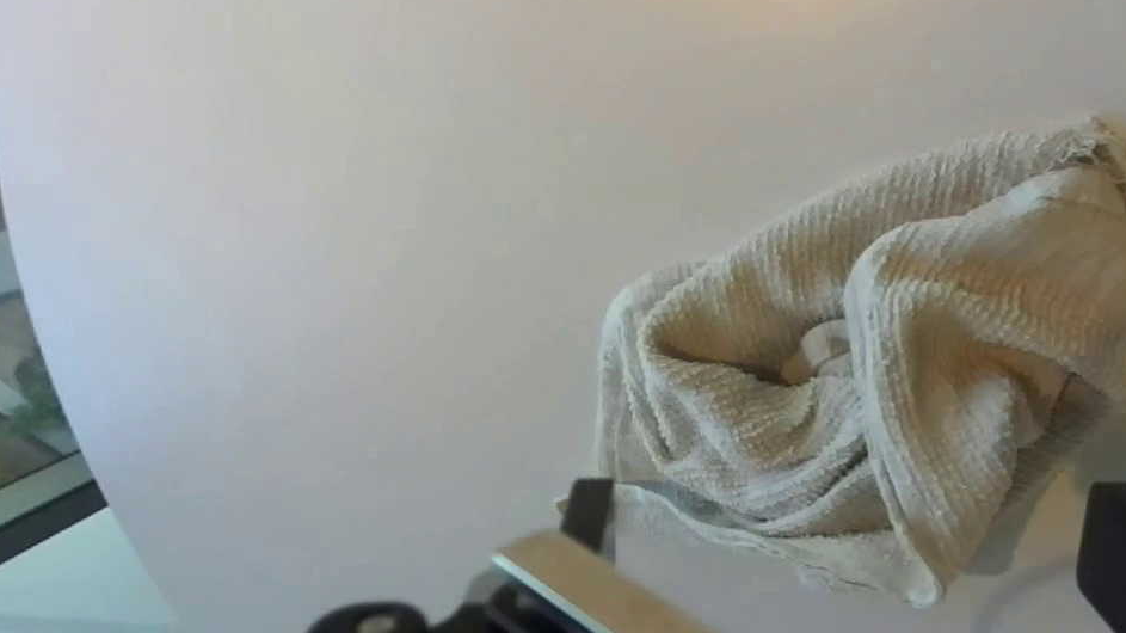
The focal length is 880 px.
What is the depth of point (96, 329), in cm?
62.6
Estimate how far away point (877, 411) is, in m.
0.34
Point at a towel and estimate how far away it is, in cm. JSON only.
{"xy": [860, 370], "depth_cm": 35.8}
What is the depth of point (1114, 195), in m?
0.33
